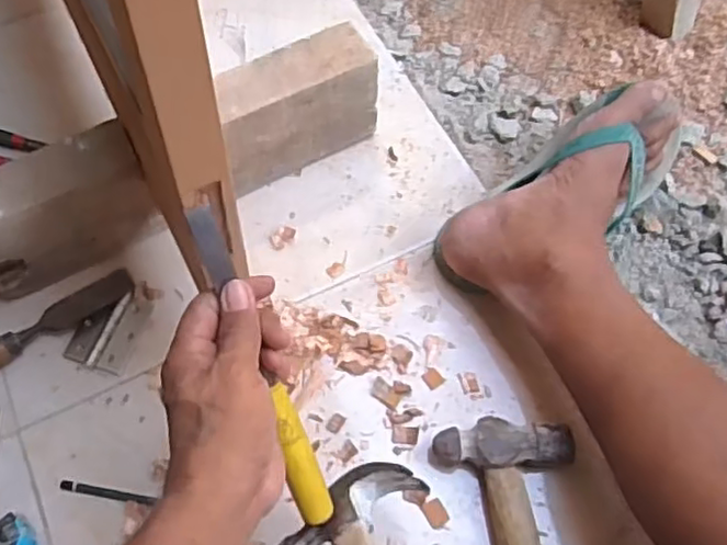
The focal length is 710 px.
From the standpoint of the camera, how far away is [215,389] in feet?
1.29

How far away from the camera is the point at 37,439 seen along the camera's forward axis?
613 mm

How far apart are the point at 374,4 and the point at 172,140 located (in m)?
0.57

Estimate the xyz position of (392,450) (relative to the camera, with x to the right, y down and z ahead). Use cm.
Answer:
(2.4, 15.1, 61.2)

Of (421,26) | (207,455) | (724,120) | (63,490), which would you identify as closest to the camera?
(207,455)

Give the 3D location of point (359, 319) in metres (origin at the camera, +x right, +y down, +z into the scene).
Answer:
(-0.004, 0.044, 0.664)

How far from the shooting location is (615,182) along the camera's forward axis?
655mm

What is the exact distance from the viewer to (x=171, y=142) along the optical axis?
37.7 cm

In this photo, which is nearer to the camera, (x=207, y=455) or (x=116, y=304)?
(x=207, y=455)

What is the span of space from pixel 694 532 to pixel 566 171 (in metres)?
0.31

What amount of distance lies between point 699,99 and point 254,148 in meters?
0.48

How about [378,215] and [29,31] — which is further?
[29,31]

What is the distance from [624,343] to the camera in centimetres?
54.2

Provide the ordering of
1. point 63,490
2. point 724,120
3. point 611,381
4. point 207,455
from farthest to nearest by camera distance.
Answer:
point 724,120, point 63,490, point 611,381, point 207,455

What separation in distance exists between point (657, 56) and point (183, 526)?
718 mm

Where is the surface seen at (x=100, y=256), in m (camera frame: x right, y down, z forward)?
(-0.259, -0.016, 0.687)

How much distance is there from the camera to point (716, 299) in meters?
0.67

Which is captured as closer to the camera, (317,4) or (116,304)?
(116,304)

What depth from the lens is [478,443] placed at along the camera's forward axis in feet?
1.93

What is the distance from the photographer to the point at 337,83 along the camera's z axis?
2.176 ft

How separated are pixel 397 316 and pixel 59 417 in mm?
319

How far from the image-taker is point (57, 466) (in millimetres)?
601

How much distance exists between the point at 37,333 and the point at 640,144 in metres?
0.58
